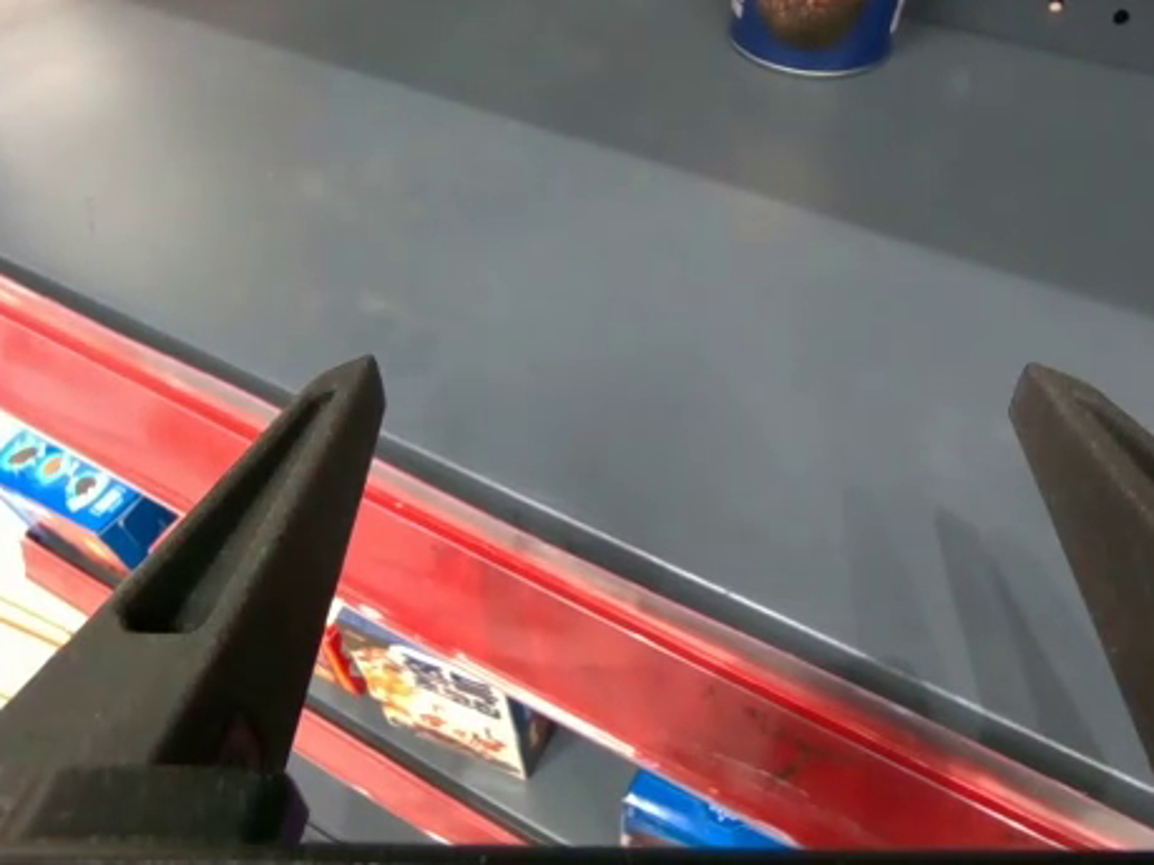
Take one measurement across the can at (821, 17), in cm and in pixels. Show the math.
Real size ~ 5.9 cm
Edge pixels: (735, 17), (898, 17)
Size in the image = 898 - 735 = 163 px
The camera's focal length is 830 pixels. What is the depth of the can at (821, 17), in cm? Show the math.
Depth = focal length * real size / size in the image = 830 * 5.9 / 163 = 30.0 cm
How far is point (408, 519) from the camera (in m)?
0.18
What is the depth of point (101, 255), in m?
0.23
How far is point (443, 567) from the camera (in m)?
0.18
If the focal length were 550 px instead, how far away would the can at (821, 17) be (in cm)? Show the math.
Depth = focal length * real size / size in the image = 550 * 5.9 / 163 = 19.9 cm
